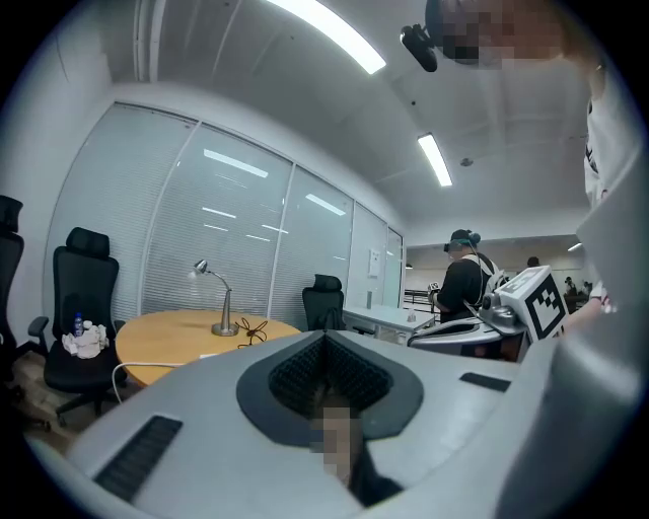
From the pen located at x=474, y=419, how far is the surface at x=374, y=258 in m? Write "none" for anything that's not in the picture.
none
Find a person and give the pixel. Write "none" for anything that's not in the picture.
x=464, y=279
